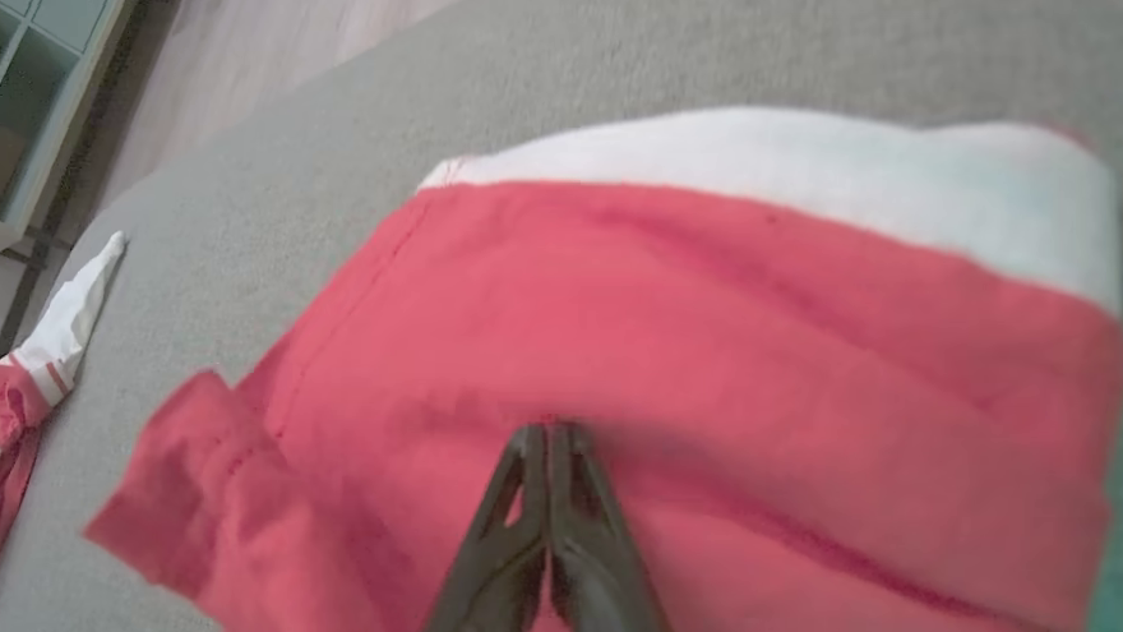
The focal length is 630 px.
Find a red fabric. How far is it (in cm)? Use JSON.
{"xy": [842, 397], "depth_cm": 8.3}
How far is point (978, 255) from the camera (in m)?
0.09
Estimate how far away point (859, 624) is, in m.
0.08
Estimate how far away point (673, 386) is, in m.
0.09
